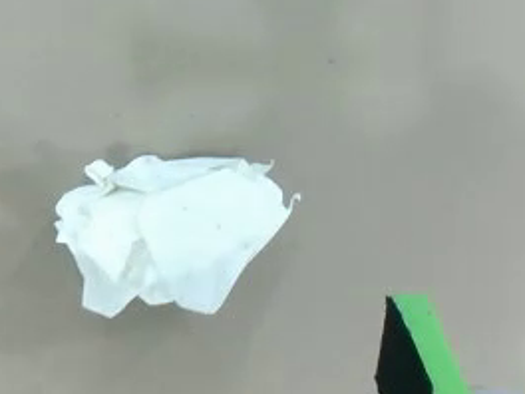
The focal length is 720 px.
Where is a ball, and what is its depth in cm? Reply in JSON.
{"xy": [168, 233], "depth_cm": 16.8}
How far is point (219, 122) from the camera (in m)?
0.195
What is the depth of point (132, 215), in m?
0.172
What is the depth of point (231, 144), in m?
0.196
